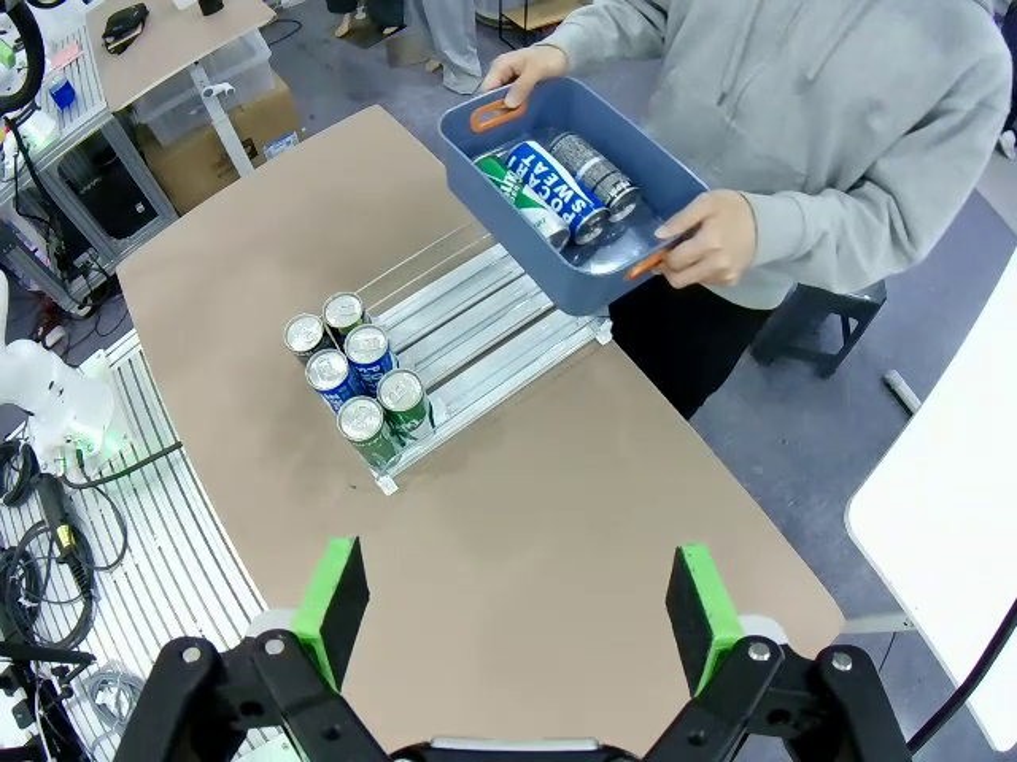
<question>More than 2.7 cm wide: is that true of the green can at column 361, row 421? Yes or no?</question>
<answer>Yes.</answer>
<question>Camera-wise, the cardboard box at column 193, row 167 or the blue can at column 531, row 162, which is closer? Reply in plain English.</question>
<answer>The blue can, it seems.</answer>
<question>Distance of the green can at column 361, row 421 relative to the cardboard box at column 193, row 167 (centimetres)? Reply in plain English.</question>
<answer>Roughly 178.8 cm in a straight line.</answer>
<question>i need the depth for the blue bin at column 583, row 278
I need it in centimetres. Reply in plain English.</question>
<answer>Roughly 51.3 cm.</answer>
